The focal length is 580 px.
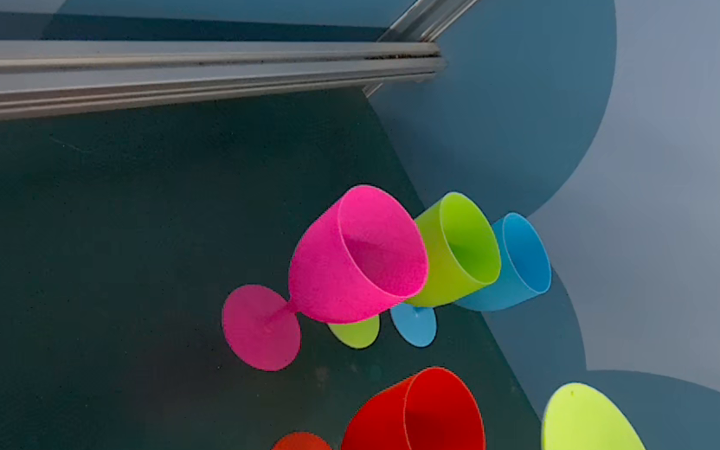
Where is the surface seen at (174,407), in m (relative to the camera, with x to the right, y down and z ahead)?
(-0.130, 0.127, 0.448)

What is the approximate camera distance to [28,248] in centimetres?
44.1

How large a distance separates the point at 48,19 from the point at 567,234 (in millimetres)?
551

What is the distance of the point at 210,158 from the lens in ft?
1.890

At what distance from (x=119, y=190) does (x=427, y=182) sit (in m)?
0.433

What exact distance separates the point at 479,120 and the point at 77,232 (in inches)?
18.94

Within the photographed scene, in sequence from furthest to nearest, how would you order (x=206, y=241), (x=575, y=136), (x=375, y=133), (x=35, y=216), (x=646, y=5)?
(x=375, y=133) → (x=575, y=136) → (x=646, y=5) → (x=206, y=241) → (x=35, y=216)

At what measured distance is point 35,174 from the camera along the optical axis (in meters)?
0.469

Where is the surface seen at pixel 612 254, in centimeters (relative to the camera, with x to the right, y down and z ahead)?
(32.3, 3.5, 70.0)

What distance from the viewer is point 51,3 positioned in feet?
1.499

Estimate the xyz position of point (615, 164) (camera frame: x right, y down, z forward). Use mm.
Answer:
(310, -67, 673)

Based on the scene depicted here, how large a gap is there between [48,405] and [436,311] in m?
0.416

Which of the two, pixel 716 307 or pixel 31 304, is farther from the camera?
pixel 716 307

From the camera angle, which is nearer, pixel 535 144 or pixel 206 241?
pixel 206 241

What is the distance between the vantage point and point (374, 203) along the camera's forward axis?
1.486 ft

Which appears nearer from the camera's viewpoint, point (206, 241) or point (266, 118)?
point (206, 241)

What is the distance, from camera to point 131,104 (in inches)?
18.51

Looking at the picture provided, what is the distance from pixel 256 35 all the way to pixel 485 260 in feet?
0.983

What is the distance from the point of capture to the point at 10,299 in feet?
1.373

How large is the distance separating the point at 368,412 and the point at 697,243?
468 millimetres

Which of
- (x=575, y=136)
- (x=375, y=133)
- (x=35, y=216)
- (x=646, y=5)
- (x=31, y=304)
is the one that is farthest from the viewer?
(x=375, y=133)

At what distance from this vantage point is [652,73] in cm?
62.9

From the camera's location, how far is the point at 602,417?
0.657ft
